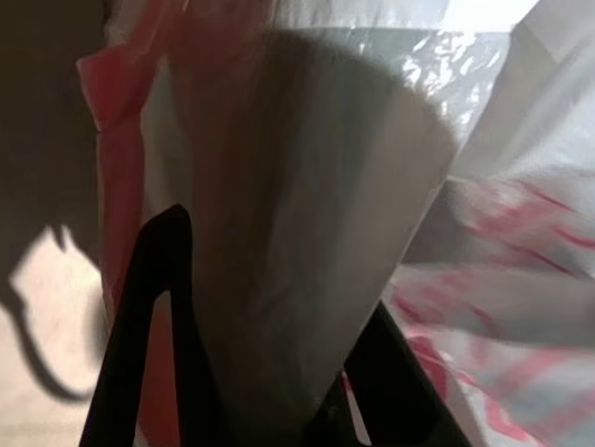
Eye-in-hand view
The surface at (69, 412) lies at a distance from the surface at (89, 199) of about 13.4 centimeters.
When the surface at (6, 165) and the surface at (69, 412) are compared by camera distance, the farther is the surface at (69, 412).
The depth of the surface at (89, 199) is 37.3 centimeters.
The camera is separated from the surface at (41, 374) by 40.0 centimeters.
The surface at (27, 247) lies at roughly 37.3 centimeters from the camera.
